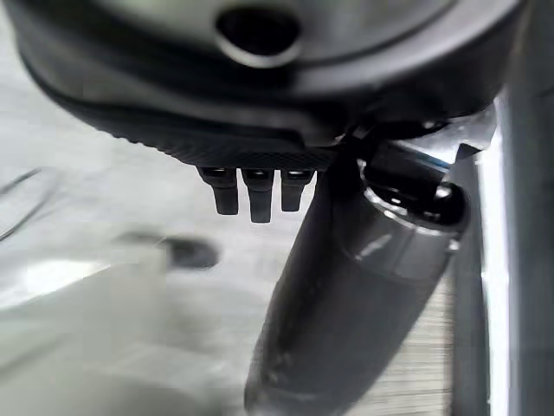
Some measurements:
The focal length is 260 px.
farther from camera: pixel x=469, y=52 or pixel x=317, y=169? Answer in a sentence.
Between pixel x=317, y=169 and pixel x=469, y=52, the one that lies farther from the camera is pixel x=317, y=169.
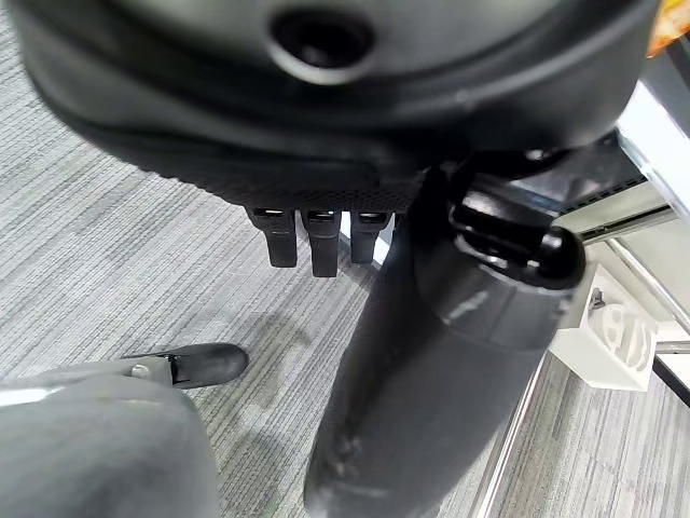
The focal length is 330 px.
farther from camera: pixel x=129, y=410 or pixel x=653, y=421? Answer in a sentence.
Between pixel x=653, y=421 and pixel x=129, y=410, the one that lies farther from the camera is pixel x=653, y=421.
